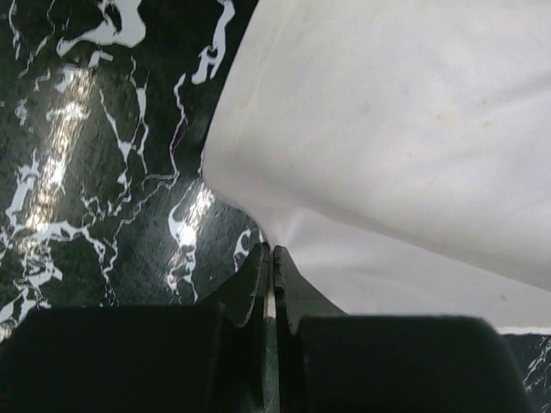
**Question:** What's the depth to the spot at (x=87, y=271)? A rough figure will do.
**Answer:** I'd say 9 in.

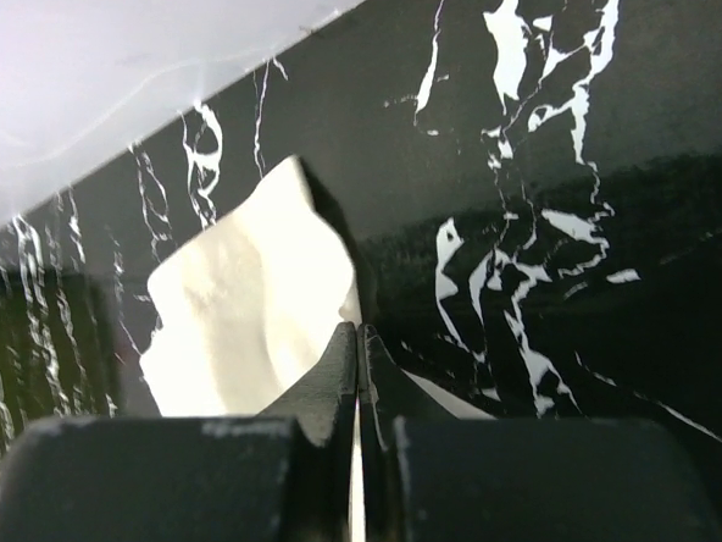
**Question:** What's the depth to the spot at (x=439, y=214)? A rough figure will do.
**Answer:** I'd say 5 in.

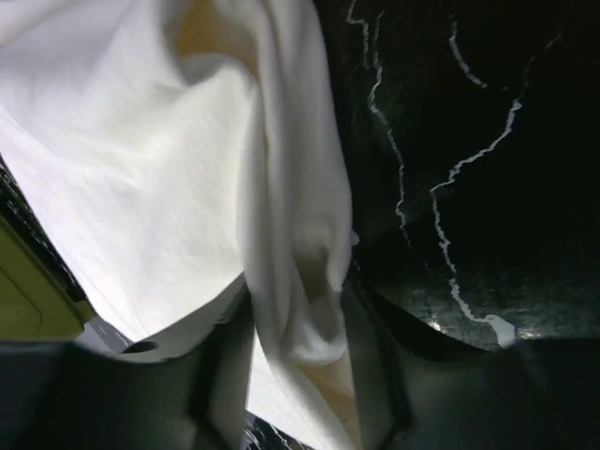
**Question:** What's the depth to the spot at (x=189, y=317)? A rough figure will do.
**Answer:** I'd say 4 in.

